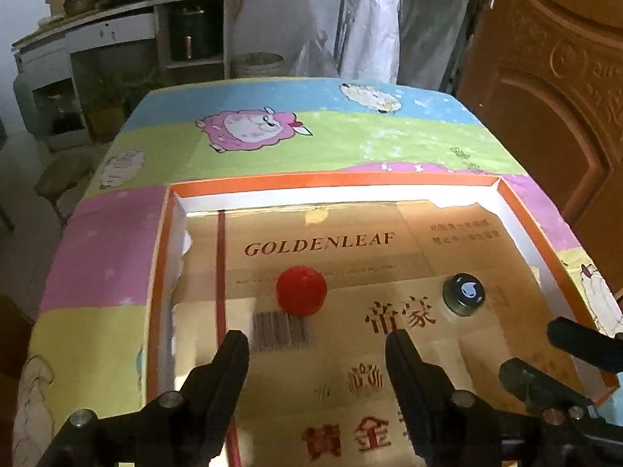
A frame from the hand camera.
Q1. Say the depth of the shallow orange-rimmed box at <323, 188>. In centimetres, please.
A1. Looks like 25.1 centimetres.

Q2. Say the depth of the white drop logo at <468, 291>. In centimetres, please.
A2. Looks like 20.2 centimetres.

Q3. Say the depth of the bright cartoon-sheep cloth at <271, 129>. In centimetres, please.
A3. Looks like 34.4 centimetres.

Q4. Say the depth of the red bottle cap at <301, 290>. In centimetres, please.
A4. Looks like 18.6 centimetres.

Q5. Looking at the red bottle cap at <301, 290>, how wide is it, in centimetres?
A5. 3.1 centimetres, roughly.

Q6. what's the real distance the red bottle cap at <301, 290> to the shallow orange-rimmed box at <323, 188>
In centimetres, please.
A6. My estimate is 9.9 centimetres.

